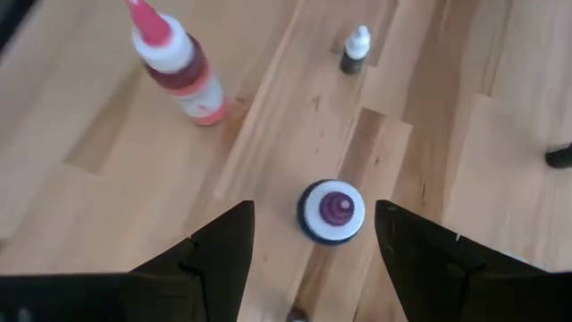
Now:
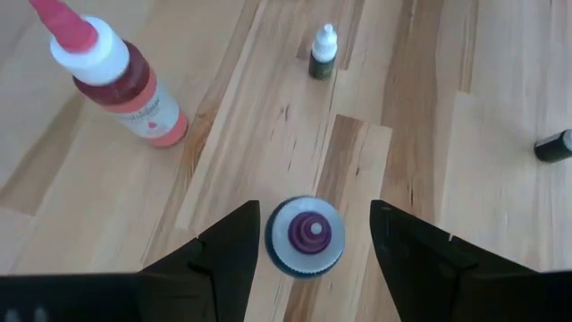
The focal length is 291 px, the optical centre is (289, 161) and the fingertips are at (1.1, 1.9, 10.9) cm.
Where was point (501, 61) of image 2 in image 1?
[526, 68]
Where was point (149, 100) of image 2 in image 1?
[202, 88]
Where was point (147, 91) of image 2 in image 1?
[201, 80]
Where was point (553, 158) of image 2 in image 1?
[563, 165]
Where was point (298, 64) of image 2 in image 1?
[330, 58]
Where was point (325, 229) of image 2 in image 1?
[351, 205]
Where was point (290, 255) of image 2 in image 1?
[319, 225]
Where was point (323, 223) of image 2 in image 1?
[350, 201]
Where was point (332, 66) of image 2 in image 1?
[362, 63]
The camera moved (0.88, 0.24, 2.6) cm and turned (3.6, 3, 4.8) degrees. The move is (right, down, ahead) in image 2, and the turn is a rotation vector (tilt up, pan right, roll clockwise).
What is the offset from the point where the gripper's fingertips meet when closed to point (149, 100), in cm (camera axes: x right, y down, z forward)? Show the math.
Match in image 1: (202, 88)
Lens distortion: small
Corrected for the turn = (202, 88) rotated by (-3.6, -3, -4.8) degrees = (181, 114)
Parallax in x = 181 - 149 = 32 px
Pixels from centre = 181 - 289 = -108 px
Depth = (focal length * move right - pixels from centre * move ahead) / parallax = (291 * 0.88 - (-108) * 2.6) / 32 = (256.08 - (-280.8)) / 32 = 536.88 / 32 = 16.8 cm
Right of the camera = (x - centre x) * depth / focal length = (149 - 289) * 16.8 / 291 = -8.1 cm
Down from the camera = (y - centre y) * depth / focal length = (100 - 161) * 16.8 / 291 = -3.5 cm
From the fingertips = (right, down, depth) - fingertips = (-8.1, -3.5, 16.8) - (1.1, 1.9, 10.9) = (-9.2, -5.4, 5.9) cm
If I closed now, would that point be between the fingertips? no
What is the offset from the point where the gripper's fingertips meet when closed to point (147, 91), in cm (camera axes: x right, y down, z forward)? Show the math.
Match in image 1: (201, 80)
Lens distortion: small
Corrected for the turn = (201, 80) rotated by (-3.6, -3, -4.8) degrees = (180, 106)
Parallax in x = 180 - 147 = 33 px
Pixels from centre = 180 - 289 = -109 px
Depth = (focal length * move right - pixels from centre * move ahead) / parallax = (291 * 0.88 - (-109) * 2.6) / 33 = (256.08 - (-283.4)) / 33 = 539.48 / 33 = 16.3 cm
Right of the camera: about -8.1 cm
Down from the camera: about -4.0 cm
From the fingertips = (right, down, depth) - fingertips = (-8.1, -4.0, 16.3) - (1.1, 1.9, 10.9) = (-9.2, -5.9, 5.4) cm
If I closed now, would that point be between the fingertips? no
